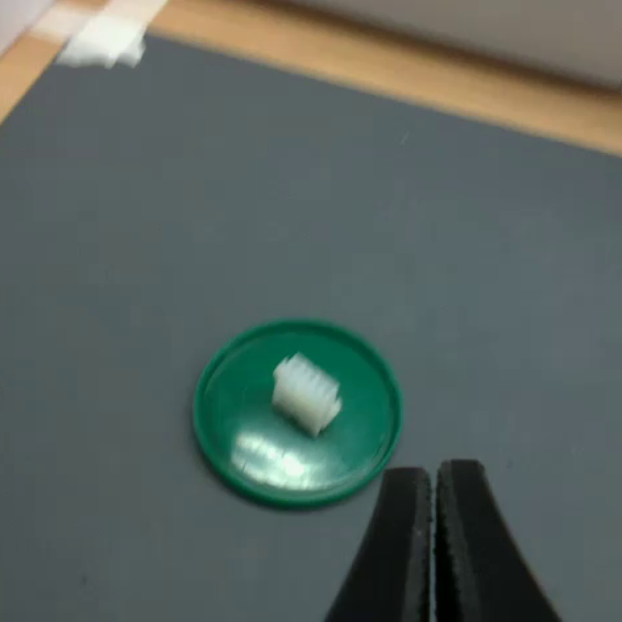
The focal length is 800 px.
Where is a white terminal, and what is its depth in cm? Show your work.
Location: (307, 398)
Edge pixels: (274, 368), (335, 417)
Size in pixels = √((335 - 274)² + (417 - 368)²) = 78 px
True size ≈ 3.3 cm
Depth = focal length × true size / size in pixels = 800 × 3.3 / 78 = 33.8 cm
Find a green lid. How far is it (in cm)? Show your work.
Location: (254, 447)
Edge pixels: (194, 413), (401, 413)
Size in pixels = 401 - 194 = 207 px
True size ≈ 8.7 cm
Depth = focal length × true size / size in pixels = 800 × 8.7 / 207 = 33.6 cm
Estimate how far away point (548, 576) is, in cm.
31.5
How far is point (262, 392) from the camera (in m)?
0.344
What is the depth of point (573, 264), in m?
0.426
